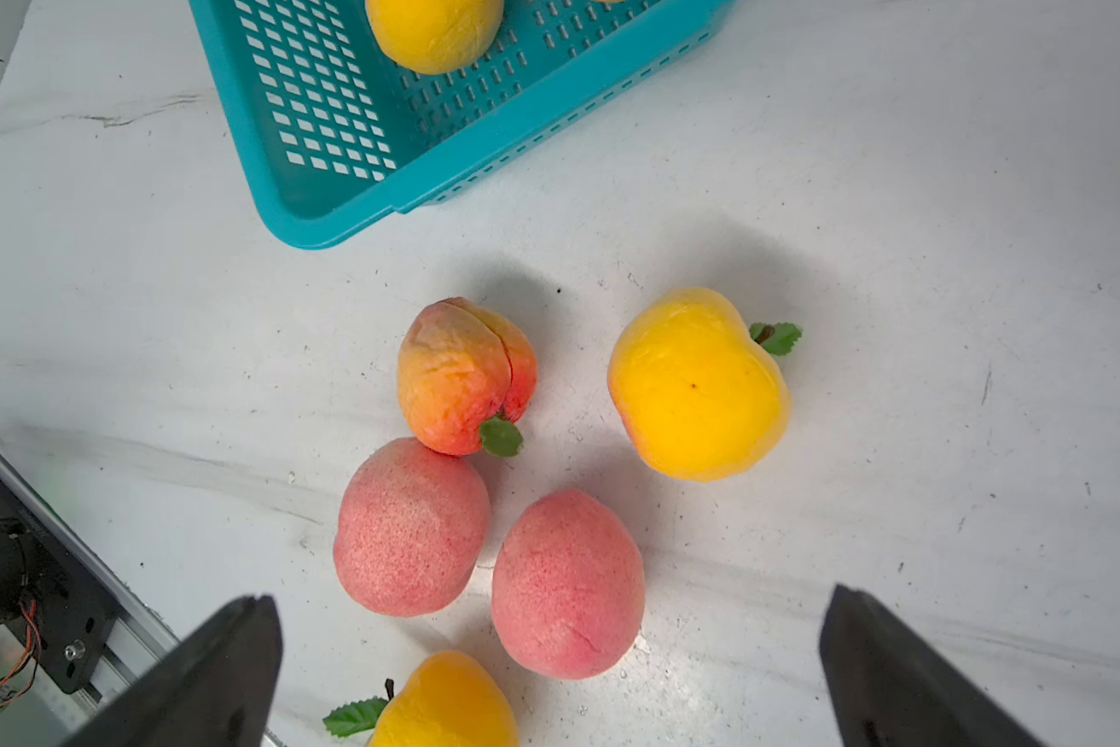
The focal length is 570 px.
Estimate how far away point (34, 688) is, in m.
0.420
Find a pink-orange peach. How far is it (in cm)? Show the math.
Location: (415, 510)
Edge pixels: (341, 505), (476, 556)
Apparent span = sqrt((476 - 341)^2 + (556 - 505)^2) = 144 px
Actual span: about 6.8 cm
Distance from the camera = focal length * actual span / apparent span = 570 * 6.8 / 144 = 26.9 cm
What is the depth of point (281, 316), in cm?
37.8
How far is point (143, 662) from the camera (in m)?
0.395
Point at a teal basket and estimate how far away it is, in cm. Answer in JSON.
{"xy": [358, 137], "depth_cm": 32.1}
